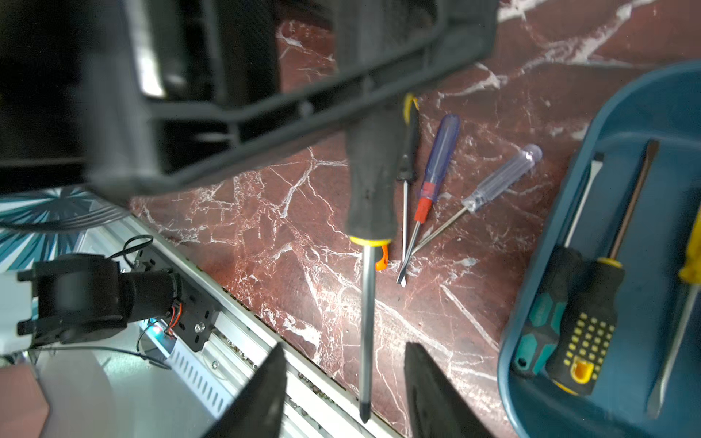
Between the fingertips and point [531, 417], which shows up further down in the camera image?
point [531, 417]

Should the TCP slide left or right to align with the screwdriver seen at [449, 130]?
right

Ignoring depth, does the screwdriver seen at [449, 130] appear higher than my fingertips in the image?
yes

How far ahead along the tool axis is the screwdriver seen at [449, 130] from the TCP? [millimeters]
189 mm

